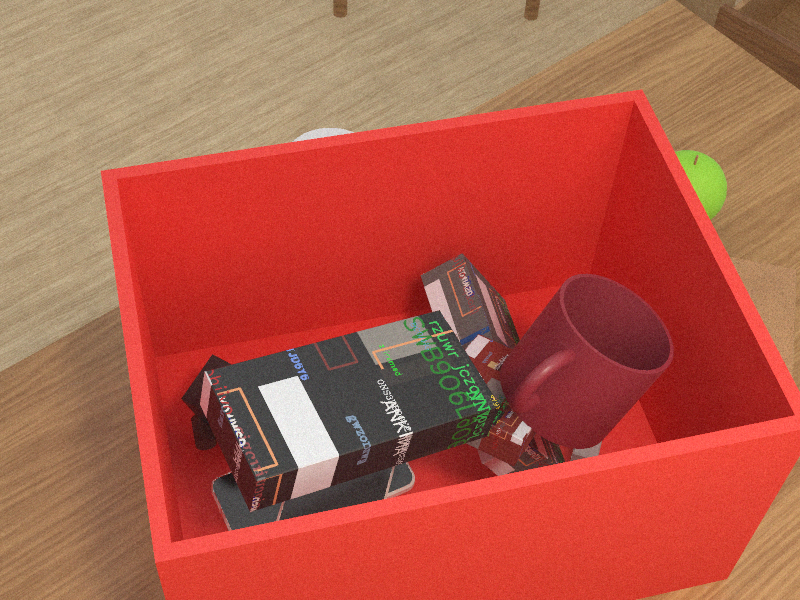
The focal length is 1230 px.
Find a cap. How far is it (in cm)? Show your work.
Location: (202, 434)
Edges: (201, 420), (207, 449)
Apparent size = sqrt((207 - 201)^2 + (449 - 420)^2) = 30 px
True size: about 2.3 cm
Depth = focal length * true size / apparent size = 1230 * 2.3 / 30 = 94.3 cm
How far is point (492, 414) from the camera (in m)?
0.805
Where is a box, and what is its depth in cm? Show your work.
Location: (345, 408)
Edges: (219, 444), (472, 363)
Apparent size = sqrt((472 - 219)^2 + (444 - 363)^2) = 266 px
True size: about 17.5 cm
Depth = focal length * true size / apparent size = 1230 * 17.5 / 266 = 80.9 cm
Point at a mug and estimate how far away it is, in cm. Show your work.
Location: (579, 371)
Edges: (527, 425), (640, 297)
Apparent size = sqrt((640 - 527)^2 + (425 - 297)^2) = 171 px
True size: about 12.0 cm
Depth = focal length * true size / apparent size = 1230 * 12.0 / 171 = 86.3 cm
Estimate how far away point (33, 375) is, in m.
1.009
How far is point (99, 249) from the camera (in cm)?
205.9
